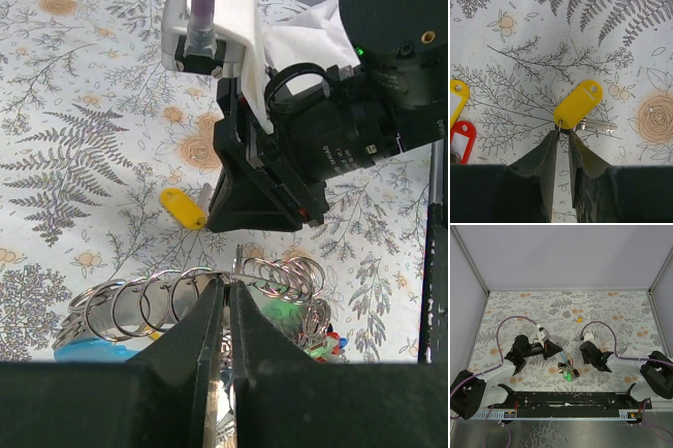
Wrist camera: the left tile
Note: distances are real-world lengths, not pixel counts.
(1) What is the distance between pixel (294, 242) and pixel (27, 367), measured point to point?
Solution: 32.4cm
(2) What is the distance between pixel (357, 67) and pixel (365, 401), measured point to point?
Solution: 22.5cm
(3) What is the distance between pixel (374, 331) and pixel (316, 87), measured point to point?
Solution: 19.7cm
(4) So which is further, pixel (294, 242) or pixel (27, 367)?
Solution: pixel (294, 242)
(5) Of pixel (365, 401) and pixel (316, 87), which sits deeper in the scene?
Solution: pixel (316, 87)
